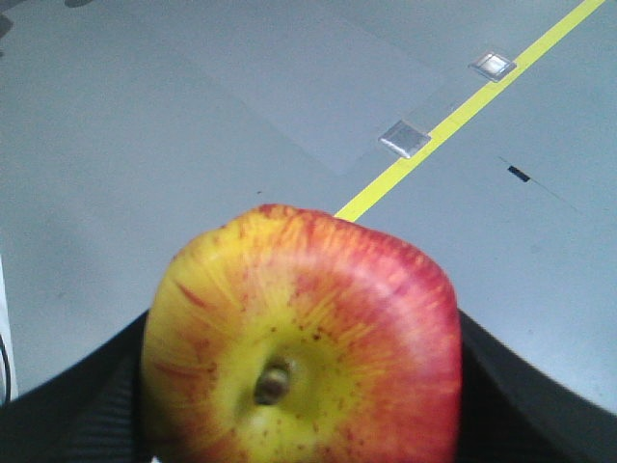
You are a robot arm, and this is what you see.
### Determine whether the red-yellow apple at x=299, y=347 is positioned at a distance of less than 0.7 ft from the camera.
yep

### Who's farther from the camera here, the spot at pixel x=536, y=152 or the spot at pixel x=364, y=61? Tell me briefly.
My answer is the spot at pixel x=364, y=61.

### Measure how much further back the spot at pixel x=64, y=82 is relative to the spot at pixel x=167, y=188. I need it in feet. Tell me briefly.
Roughly 0.9 ft farther from the camera.

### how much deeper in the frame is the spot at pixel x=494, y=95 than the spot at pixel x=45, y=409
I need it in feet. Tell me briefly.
The spot at pixel x=494, y=95 is 4.8 ft farther back.

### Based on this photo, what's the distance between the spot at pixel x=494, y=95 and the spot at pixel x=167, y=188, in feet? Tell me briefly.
Close to 3.4 ft.

